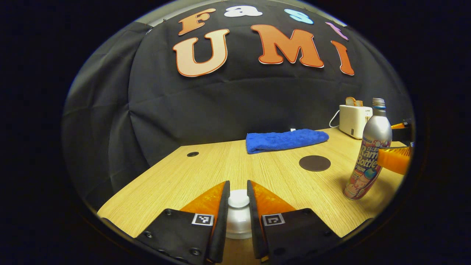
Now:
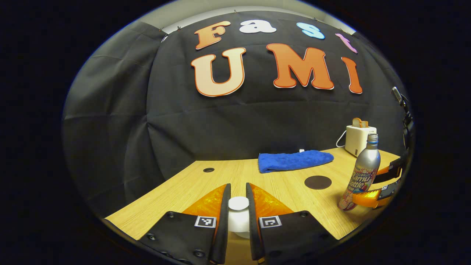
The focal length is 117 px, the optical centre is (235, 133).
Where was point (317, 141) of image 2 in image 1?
[309, 121]
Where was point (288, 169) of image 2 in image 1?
[279, 149]
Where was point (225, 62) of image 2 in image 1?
[207, 43]
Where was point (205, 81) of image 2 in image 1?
[186, 62]
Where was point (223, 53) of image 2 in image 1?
[206, 35]
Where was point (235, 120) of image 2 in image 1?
[218, 99]
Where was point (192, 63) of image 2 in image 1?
[173, 48]
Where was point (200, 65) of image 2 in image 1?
[181, 48]
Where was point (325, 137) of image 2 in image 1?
[317, 116]
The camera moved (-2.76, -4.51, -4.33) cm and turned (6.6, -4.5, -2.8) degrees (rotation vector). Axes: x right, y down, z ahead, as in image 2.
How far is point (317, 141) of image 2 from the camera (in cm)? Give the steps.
Match in image 1: (309, 121)
Lens distortion: too large to triangulate
Depth ≈ 54.3 cm
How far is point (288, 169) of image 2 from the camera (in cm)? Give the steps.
Match in image 1: (279, 149)
Lens distortion: too large to triangulate
Depth ≈ 42.5 cm
